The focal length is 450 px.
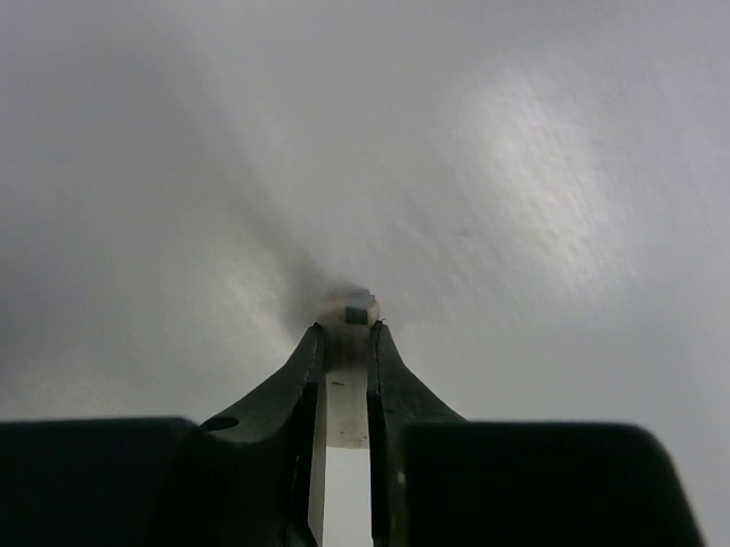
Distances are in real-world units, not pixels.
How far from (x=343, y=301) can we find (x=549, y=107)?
8.7 cm

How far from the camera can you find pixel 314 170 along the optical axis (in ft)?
0.446

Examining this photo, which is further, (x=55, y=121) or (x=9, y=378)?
(x=9, y=378)

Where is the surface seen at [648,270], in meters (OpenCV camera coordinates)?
(0.098, -0.002, 0.155)

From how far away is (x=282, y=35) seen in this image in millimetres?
123

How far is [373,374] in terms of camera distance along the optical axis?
0.337 feet

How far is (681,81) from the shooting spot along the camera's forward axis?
133 millimetres

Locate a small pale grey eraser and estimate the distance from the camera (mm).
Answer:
[349, 305], 145 mm

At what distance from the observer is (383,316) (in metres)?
0.155

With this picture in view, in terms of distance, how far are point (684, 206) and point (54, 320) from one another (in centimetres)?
21.3

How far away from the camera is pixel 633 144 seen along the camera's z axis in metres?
0.139

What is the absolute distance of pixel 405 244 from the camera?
0.480 feet

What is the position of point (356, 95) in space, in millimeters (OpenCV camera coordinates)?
(-3, -52, 129)

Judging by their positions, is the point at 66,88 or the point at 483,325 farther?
the point at 483,325

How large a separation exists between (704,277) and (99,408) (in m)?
0.221

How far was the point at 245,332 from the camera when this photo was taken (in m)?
0.153

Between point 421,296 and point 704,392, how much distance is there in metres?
0.122
